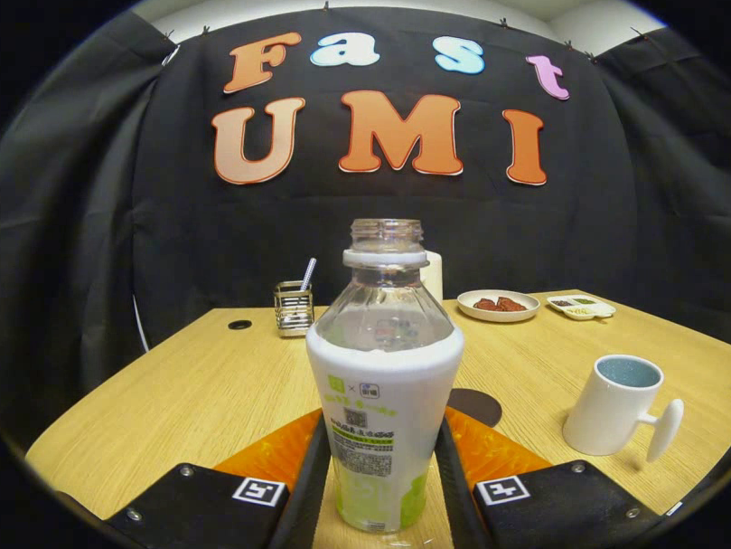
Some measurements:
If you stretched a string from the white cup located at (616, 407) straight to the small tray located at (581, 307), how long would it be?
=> Around 19.8 inches.
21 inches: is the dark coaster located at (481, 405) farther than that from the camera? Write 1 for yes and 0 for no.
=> 0
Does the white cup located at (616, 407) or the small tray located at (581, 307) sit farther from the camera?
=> The farther one is the small tray.
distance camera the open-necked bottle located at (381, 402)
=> I'd say 3.5 inches.
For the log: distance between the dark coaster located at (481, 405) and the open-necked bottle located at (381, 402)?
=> Estimated: 9.6 inches.
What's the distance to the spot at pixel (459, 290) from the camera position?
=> Somewhere near 31.4 inches.
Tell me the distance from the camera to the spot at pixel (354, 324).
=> Roughly 3.7 inches from the viewpoint.
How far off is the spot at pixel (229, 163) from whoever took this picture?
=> Maybe 28.7 inches.
